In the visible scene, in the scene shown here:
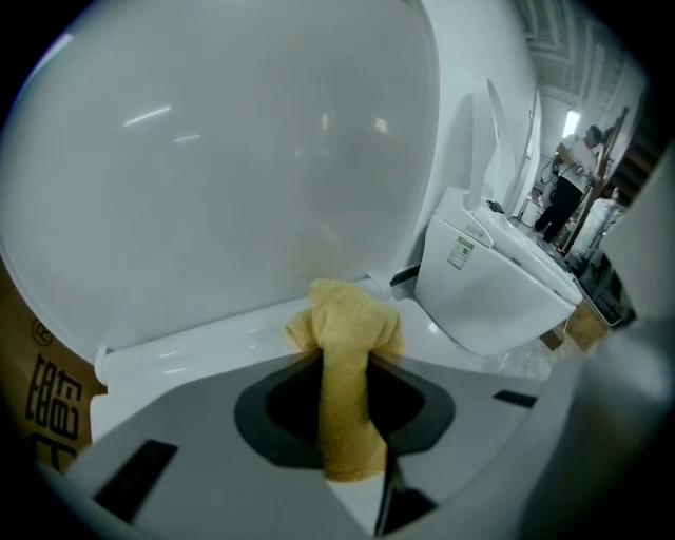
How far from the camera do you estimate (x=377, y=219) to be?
0.123 m

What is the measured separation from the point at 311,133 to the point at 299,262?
8.0cm

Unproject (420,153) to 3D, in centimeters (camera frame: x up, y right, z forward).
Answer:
(9.7, 6.8, 10.5)

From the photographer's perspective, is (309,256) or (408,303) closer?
(309,256)

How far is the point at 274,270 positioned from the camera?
0.105 metres

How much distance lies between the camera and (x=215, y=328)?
0.326ft

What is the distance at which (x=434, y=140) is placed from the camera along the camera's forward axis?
14.18 inches

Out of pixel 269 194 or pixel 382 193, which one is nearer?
pixel 269 194

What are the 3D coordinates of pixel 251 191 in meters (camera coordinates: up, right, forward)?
(0.041, -0.045, 0.071)

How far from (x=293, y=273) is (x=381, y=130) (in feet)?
0.382

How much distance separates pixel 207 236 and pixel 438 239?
666 mm

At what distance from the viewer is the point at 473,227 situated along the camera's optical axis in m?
0.408

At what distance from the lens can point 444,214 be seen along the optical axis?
20.16 inches

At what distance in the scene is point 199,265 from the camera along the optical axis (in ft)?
0.251

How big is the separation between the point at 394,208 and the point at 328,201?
0.062 meters

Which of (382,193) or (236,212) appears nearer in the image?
(236,212)

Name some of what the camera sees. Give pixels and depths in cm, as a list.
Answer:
- cloth [344,359]: 8.6 cm
- lid [232,158]: 5.8 cm

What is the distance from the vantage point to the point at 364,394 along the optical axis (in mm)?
79
